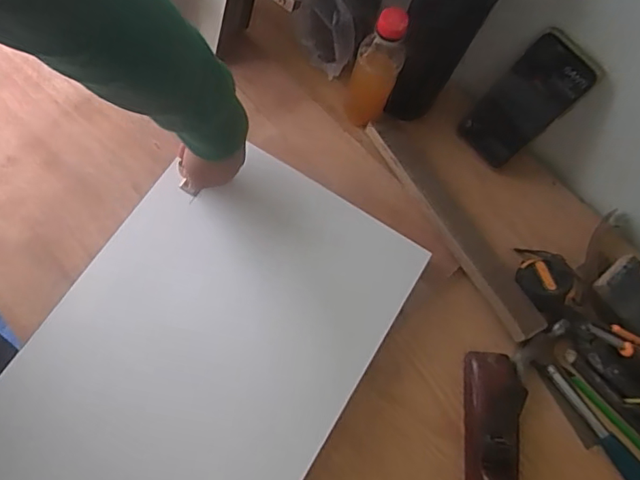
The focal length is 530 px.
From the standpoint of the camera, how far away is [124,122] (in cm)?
64.2

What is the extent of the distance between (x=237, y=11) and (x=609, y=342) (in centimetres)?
60.3

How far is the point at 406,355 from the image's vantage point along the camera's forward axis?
0.612 metres

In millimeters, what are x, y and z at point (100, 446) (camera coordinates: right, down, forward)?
(-225, 212, 520)

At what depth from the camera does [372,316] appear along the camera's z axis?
1.874 feet

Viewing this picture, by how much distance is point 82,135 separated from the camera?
629mm

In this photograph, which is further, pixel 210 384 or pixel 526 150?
pixel 526 150

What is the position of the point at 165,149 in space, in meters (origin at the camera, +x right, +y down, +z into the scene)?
(-0.195, -0.114, 0.646)

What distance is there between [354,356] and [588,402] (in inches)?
10.81

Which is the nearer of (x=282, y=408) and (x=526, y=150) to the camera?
(x=282, y=408)

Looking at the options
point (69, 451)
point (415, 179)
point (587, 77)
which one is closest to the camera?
point (69, 451)

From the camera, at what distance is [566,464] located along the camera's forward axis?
0.606 meters

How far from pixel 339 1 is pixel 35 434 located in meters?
0.564

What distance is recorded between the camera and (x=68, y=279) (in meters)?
0.573

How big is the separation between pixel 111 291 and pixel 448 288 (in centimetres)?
39.0

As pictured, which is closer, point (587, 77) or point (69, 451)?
point (69, 451)

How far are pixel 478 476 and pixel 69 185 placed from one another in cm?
56.1

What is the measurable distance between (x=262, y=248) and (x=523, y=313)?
303 mm

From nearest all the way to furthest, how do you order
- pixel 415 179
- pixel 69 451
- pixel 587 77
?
pixel 69 451, pixel 587 77, pixel 415 179

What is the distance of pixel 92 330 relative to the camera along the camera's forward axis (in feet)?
1.814

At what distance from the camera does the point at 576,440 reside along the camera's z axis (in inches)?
24.06

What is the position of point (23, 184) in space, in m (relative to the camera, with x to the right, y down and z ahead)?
(-0.355, -0.066, 0.599)

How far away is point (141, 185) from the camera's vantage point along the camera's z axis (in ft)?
2.056
